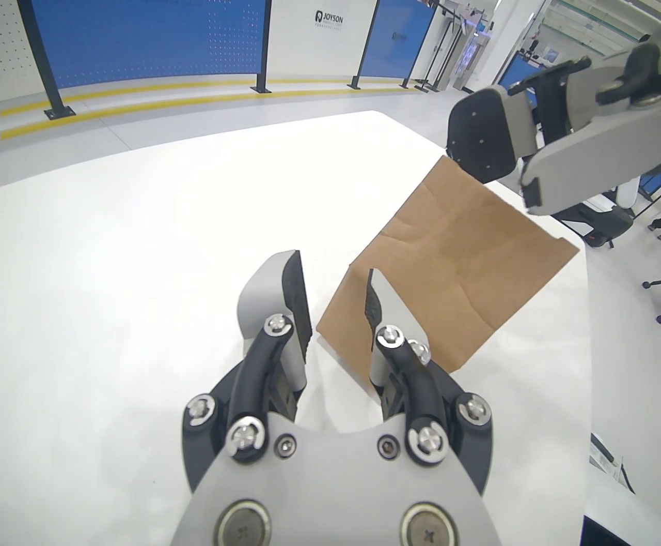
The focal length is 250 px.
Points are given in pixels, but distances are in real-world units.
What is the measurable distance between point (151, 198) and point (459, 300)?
1.027 ft

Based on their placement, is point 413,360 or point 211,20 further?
point 211,20

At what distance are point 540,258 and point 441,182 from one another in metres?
0.064

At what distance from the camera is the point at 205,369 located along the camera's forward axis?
17.5 centimetres

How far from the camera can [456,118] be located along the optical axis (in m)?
0.160

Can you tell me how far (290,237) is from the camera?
280 millimetres

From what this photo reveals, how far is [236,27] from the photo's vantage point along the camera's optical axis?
5.626 feet

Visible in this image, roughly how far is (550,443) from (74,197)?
515 mm

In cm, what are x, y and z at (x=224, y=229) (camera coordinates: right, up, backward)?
(-11.9, 4.7, -26.2)

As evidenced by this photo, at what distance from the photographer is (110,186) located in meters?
0.255

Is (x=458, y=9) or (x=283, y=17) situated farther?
(x=458, y=9)

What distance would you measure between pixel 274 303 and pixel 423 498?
7.2 centimetres

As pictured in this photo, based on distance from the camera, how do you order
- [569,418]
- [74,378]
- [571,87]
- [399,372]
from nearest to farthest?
[399,372] < [571,87] < [74,378] < [569,418]

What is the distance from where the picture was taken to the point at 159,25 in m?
1.403

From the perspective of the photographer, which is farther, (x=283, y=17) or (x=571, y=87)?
(x=283, y=17)

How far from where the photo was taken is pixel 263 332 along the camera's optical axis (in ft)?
0.278

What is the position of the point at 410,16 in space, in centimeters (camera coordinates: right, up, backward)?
(90.9, 321.3, -287.2)

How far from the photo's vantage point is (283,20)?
191.4cm

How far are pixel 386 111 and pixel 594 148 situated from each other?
3342 millimetres

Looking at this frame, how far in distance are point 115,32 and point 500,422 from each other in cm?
237.3

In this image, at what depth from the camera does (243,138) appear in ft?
1.263

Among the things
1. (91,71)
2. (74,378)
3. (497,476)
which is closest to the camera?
(74,378)

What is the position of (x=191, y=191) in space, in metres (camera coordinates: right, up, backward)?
(-0.170, 0.096, -0.284)
